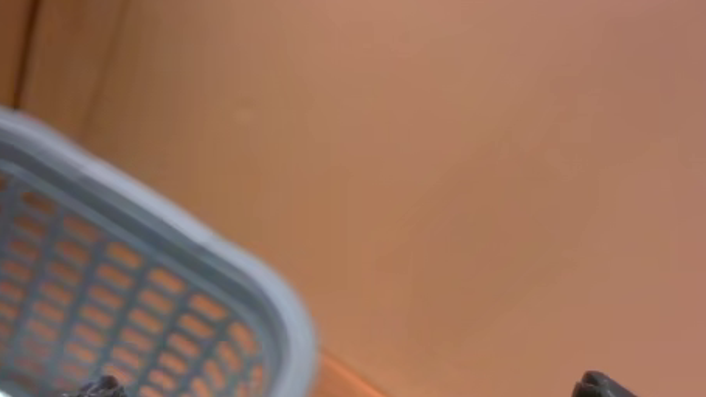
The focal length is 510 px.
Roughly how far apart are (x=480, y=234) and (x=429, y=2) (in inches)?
10.04

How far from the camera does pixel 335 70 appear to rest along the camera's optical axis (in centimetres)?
54.3

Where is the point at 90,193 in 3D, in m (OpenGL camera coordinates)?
(-0.170, 0.003, -0.330)

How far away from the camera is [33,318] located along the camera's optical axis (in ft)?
1.284

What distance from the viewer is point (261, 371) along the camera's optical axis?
0.339m

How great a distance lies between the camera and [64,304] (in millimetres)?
380

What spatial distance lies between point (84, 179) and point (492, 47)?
14.62 inches

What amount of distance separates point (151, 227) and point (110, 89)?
1.241 feet

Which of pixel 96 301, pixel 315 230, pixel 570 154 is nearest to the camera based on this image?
pixel 96 301

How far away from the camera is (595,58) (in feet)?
1.527

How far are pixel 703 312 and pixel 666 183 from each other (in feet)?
0.532

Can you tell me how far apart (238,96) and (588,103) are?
376 millimetres

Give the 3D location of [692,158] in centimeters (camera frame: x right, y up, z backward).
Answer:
(32.6, 3.8, -47.5)

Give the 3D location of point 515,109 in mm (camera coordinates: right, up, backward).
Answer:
(163, 89, -505)

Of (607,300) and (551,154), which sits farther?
(607,300)

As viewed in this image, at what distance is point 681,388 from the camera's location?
577mm

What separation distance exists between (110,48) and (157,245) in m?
0.374

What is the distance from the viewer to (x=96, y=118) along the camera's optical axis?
0.660m

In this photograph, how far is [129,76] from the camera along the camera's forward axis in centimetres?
62.1

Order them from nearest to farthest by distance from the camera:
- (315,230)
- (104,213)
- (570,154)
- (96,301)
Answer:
(104,213), (96,301), (570,154), (315,230)

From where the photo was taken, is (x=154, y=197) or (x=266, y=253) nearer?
(x=154, y=197)

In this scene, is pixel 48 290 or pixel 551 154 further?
pixel 551 154

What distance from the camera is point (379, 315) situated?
0.666m
